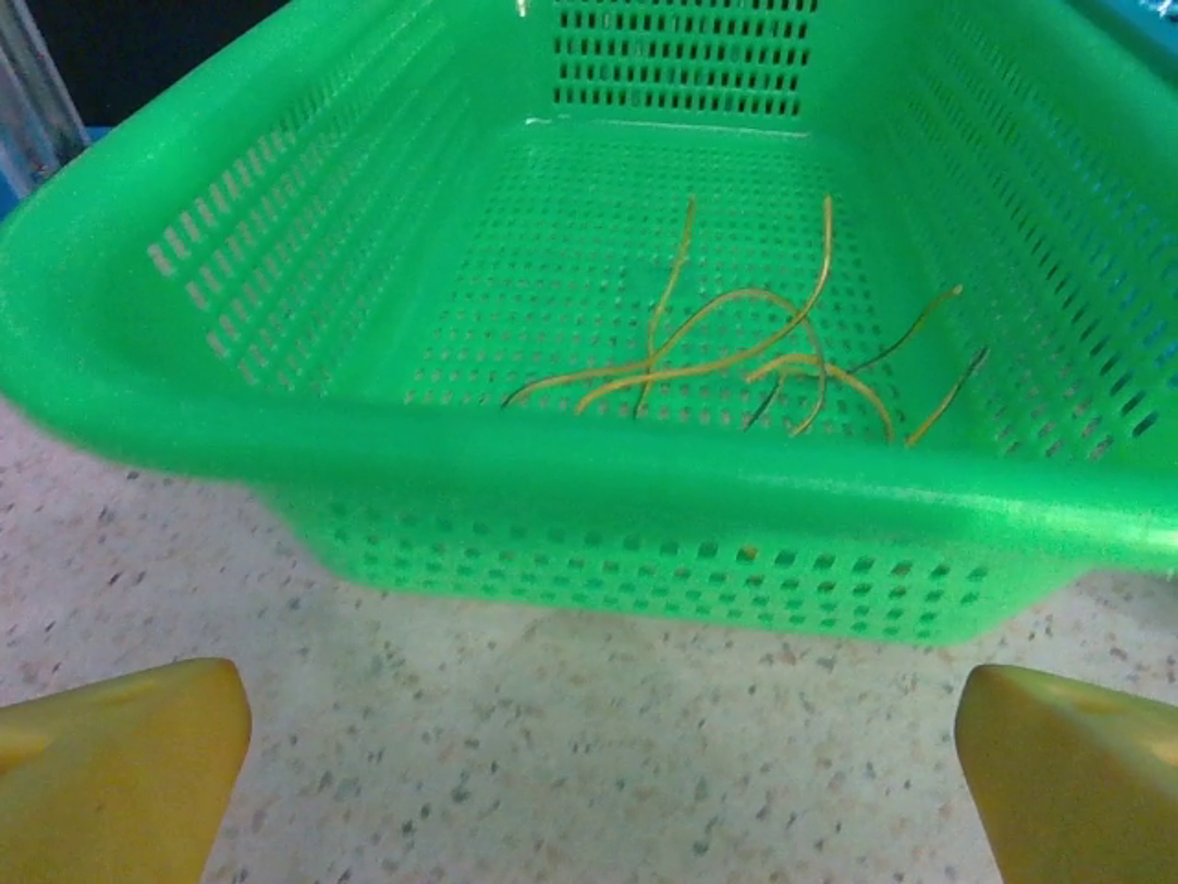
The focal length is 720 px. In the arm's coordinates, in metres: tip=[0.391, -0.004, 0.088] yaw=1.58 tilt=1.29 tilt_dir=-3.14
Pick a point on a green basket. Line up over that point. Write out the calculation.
Green basket: pixel (551, 468)
Spot straight below the gripper: (586, 879)
Error right in the picture ≈ -0.007 m
Error up in the picture ≈ 0.022 m
Picture right, in the arm's axes = (cos(yaw), sin(yaw)) = (cos(1.58), sin(1.58)) = (-0.009, 1.000)
Picture up, in the arm's axes = (-sin(yaw), cos(yaw)) = (-1.000, -0.009)
Move = error right × picture right + error up × picture up = -0.007 × (-0.009, 1.000) + 0.022 × (-1.000, -0.009) = (-0.022, -0.007) m
Goal = tip + move = (0.391, -0.004) + (-0.022, -0.007) = (0.369, -0.011) m
Distance to move = √((-0.022)² + (-0.007)²) = 0.023 m
Lined up before moving (within 0.02 m)? 0.023 ≥ 0.02, so no
